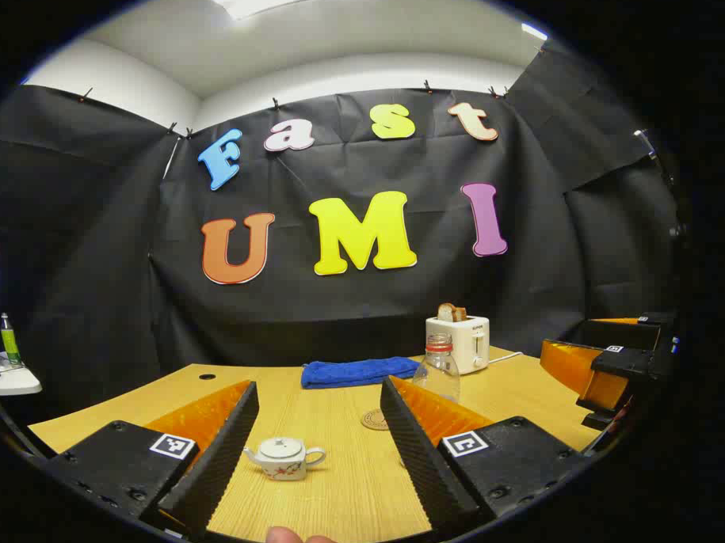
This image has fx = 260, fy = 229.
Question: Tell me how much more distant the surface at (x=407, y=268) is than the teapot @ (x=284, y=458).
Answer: About 24.6 inches.

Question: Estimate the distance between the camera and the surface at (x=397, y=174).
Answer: About 35.1 inches.

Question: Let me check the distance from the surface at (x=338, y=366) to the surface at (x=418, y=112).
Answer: About 49.7 inches.

